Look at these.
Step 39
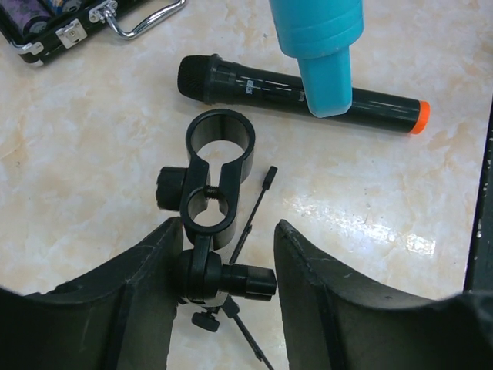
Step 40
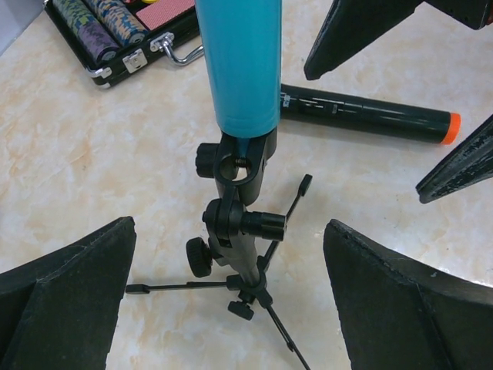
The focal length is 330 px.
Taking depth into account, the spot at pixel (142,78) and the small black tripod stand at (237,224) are 37.2 cm apart.
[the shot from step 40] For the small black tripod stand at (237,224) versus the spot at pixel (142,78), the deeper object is the spot at pixel (142,78).
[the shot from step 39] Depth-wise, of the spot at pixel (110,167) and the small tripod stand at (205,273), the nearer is the small tripod stand at (205,273).
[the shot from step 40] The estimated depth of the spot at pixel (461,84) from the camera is 39.1 cm.
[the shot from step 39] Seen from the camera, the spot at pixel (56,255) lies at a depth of 29.9 cm.
